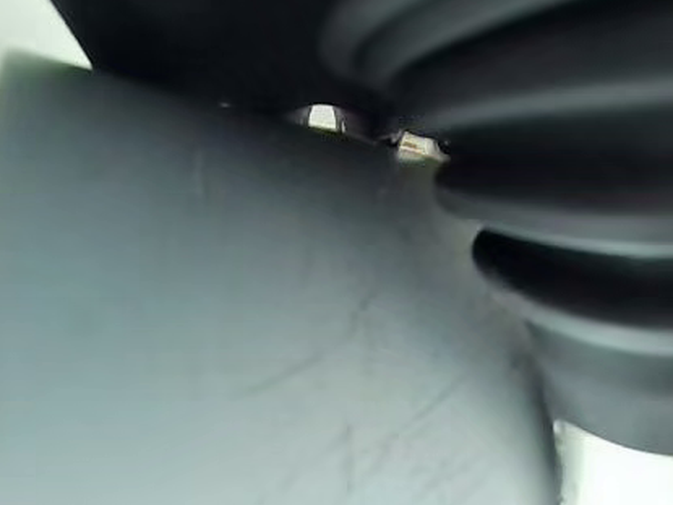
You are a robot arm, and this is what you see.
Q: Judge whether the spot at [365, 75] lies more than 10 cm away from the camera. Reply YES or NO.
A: NO.
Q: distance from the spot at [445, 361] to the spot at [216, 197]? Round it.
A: Around 4 cm.
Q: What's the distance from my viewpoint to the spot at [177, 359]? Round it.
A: Around 6 cm.
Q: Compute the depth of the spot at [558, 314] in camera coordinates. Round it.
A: Around 6 cm.
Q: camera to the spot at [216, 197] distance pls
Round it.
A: Around 7 cm.
